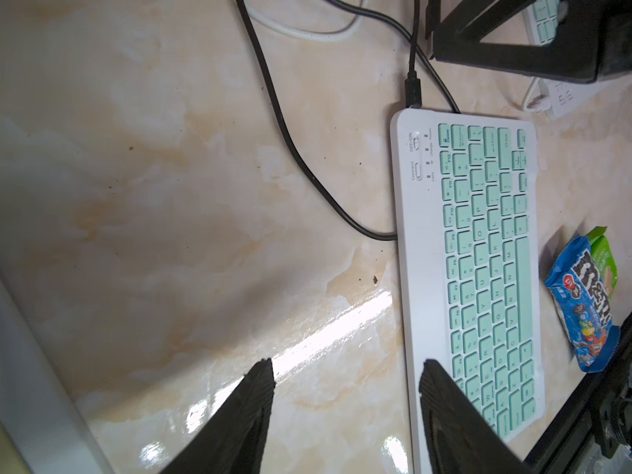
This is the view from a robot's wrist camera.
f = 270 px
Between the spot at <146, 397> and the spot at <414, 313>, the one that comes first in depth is the spot at <146, 397>.
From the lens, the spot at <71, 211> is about 109 mm away.
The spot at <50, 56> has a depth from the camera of 104 mm.
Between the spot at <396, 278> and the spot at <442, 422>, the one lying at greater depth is the spot at <396, 278>.
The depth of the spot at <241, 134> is 129 mm.
